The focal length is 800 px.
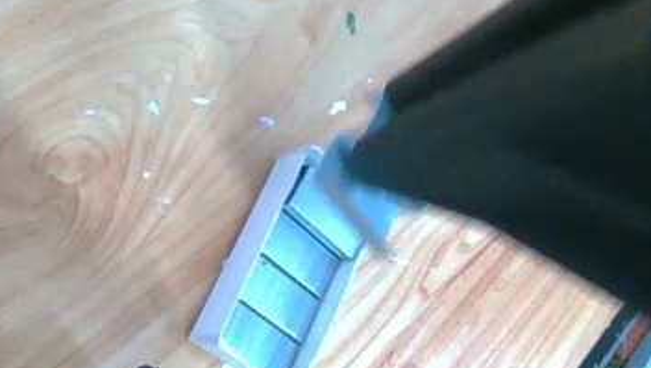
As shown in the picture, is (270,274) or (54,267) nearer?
(54,267)

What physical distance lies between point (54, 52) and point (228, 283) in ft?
0.221

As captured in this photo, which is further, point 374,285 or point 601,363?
point 601,363

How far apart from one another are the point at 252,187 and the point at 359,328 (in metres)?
0.054

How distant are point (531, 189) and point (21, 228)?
10.2 cm

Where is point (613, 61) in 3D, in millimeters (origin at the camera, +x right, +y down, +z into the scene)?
(37, -16, 113)

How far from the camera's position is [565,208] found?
0.148 metres

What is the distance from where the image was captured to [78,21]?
0.179m

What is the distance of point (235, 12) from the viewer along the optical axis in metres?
0.210

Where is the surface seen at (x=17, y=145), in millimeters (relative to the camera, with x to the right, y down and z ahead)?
(-66, -9, 165)

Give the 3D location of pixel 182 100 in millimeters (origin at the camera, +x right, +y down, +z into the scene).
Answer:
(-35, -20, 196)

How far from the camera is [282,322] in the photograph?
201 mm

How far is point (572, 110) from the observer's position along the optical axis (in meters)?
0.128

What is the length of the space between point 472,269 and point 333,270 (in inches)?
2.79

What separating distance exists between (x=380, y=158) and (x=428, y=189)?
1.1 centimetres

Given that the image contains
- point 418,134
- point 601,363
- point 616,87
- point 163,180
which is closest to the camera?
point 616,87

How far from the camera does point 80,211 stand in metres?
0.174

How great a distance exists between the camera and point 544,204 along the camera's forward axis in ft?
0.488

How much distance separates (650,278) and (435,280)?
4.51 inches

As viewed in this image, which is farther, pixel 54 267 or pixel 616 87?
pixel 54 267

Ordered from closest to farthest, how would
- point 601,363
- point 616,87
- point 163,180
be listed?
point 616,87, point 163,180, point 601,363

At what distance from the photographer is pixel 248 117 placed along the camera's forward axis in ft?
0.689

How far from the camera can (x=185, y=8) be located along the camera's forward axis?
0.200 meters
